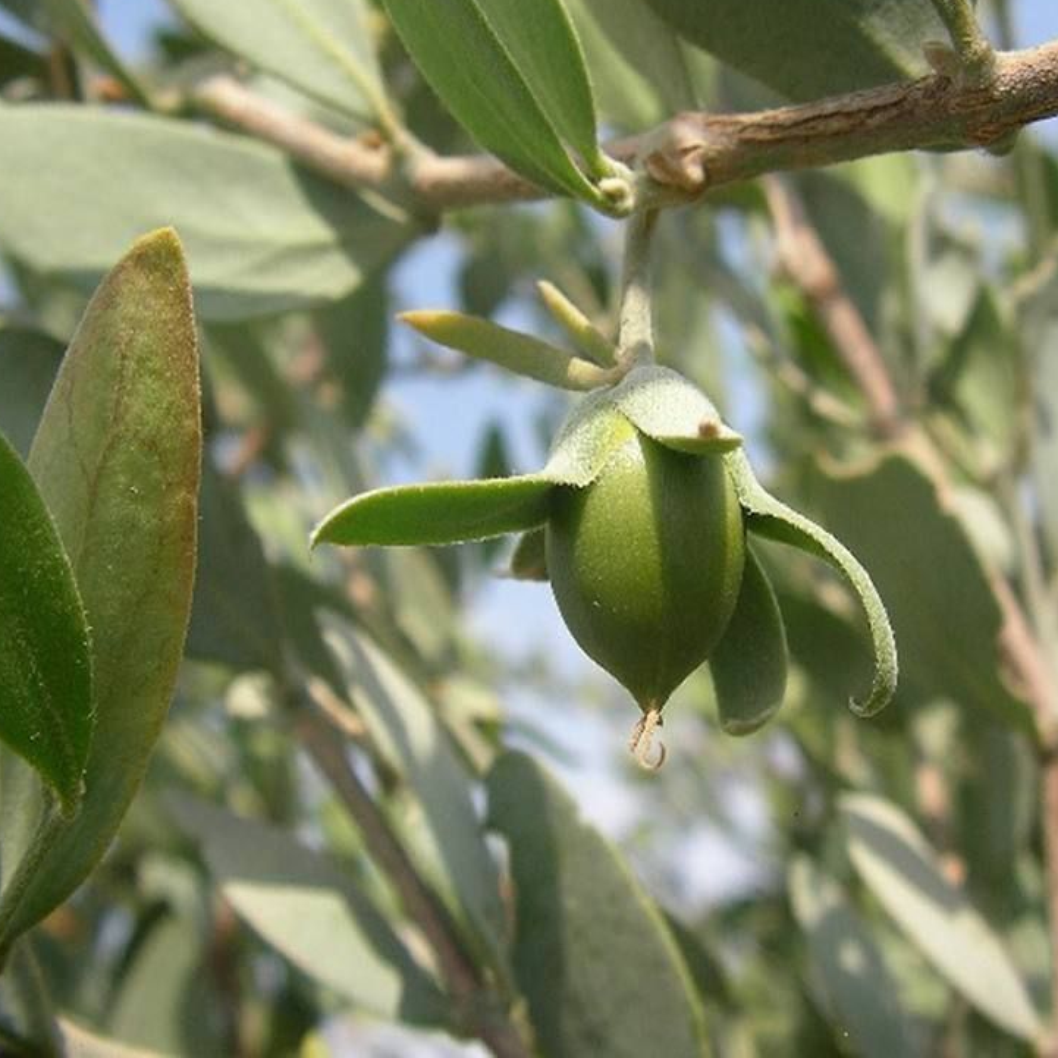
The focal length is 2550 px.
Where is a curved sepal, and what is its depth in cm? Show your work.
Location: (831, 553)
Edges: (737, 451), (895, 688)
Size in pixels = √((895 − 737)² + (688 − 451)²) = 285 px
True size ≈ 1.7 cm
Distance = focal length × true size / size in pixels = 2550 × 1.7 / 285 = 15.2 cm
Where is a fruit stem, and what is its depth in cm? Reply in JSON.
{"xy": [637, 292], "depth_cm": 16.2}
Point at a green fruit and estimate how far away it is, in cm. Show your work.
Location: (649, 564)
Edges: (640, 705), (655, 440)
Size in pixels = √((655 − 640)² + (705 − 440)²) = 265 px
True size ≈ 1.6 cm
Distance = focal length × true size / size in pixels = 2550 × 1.6 / 265 = 15.4 cm
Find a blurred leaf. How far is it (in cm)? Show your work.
Location: (426, 787)
Edges: (338, 619), (502, 960)
Size in pixels = √((502 − 338)² + (960 − 619)²) = 378 px
True size ≈ 3.1 cm
Distance = focal length × true size / size in pixels = 2550 × 3.1 / 378 = 20.9 cm
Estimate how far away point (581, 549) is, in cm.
15.2
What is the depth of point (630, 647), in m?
0.152
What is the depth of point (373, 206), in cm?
20.9
